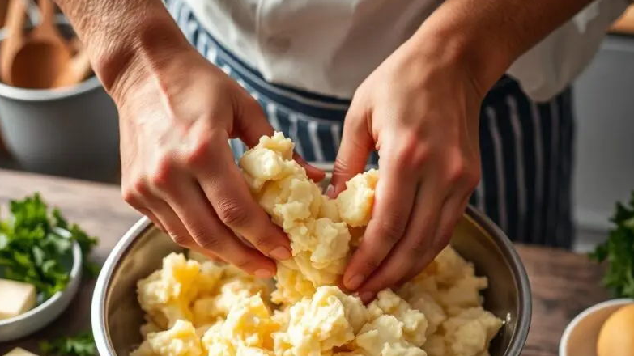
Q: What depth does the camera see the mashed potato at column 309, row 327 at? (Unit: cm)
A: about 79 cm
Q: Which one is more in the foreground, point column 47, row 294 or point column 180, row 110?
A: point column 180, row 110
Q: Checking: how far is the mashed potato at column 309, row 327 from point column 150, row 147? (Unit: cm)
A: about 15 cm
Q: i need the depth for point column 363, row 135
(Unit: cm)
A: about 83 cm
